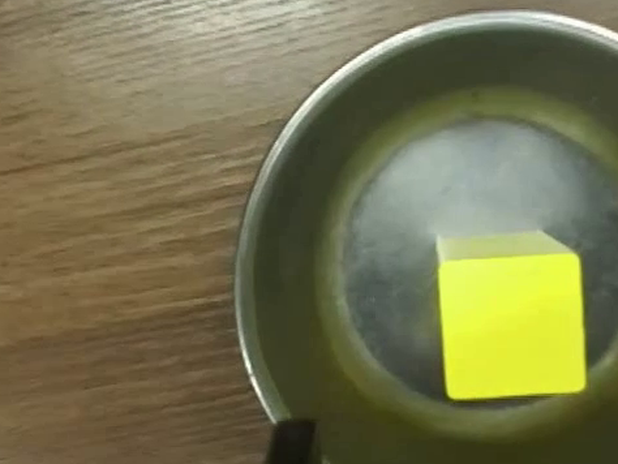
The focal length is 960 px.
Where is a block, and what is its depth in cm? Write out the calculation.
Location: (511, 330)
Edges: (438, 321), (584, 311)
Size in pixels = √((584 - 438)² + (321 - 311)²) = 146 px
True size ≈ 2.8 cm
Depth = focal length · true size / size in pixels = 960 · 2.8 / 146 = 18.4 cm
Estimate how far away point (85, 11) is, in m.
0.254
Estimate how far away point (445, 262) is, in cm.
18.4
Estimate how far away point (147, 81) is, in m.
0.257
